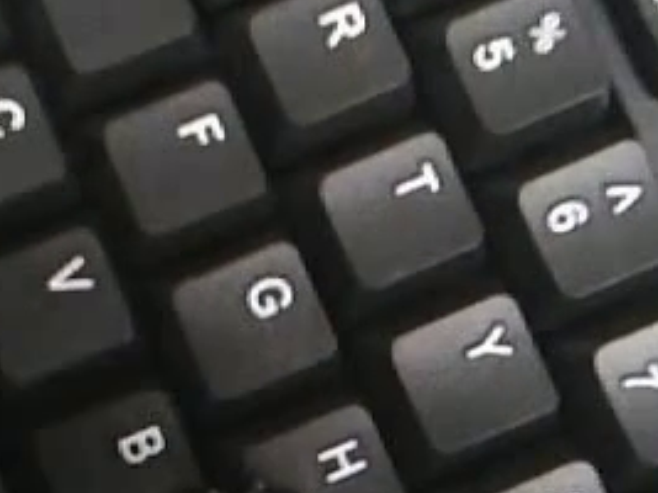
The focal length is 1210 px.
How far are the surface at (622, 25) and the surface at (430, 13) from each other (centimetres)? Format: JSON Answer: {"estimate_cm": 2.1}
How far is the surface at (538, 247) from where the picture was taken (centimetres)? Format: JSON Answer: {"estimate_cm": 13.0}
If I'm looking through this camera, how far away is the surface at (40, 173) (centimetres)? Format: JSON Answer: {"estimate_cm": 12.6}
